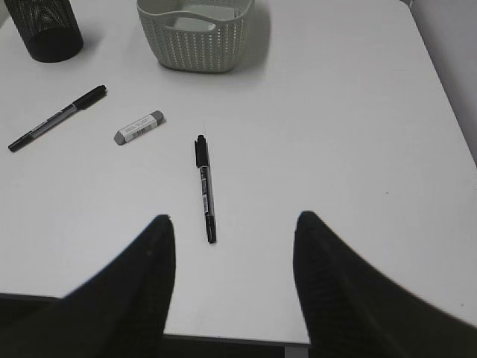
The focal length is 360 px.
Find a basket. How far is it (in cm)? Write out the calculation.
Position in the image: (195, 45)
Edges: (146, 36), (248, 36)
Apparent span = 248 − 146 = 102 px
Actual span ≈ 13.6 cm
Distance from the camera = focal length × actual span ÷ apparent span = 360 × 13.6 ÷ 102 = 48.0 cm
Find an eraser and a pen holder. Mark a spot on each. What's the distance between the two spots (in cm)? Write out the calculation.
Eraser: pixel (139, 127), depth ≈ 44.3 cm
Pen holder: pixel (45, 30), depth ≈ 49.7 cm
Difference in the image plane ≈ 19.6 cm
Depth difference = 49.7 − 44.3 = 5.4 cm
Distance = √(difference in the image plane² + depth difference²) = √(19.6² + 5.4²) = 20.3 cm
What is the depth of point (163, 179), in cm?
41.0
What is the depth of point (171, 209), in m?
0.387
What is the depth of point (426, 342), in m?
0.057
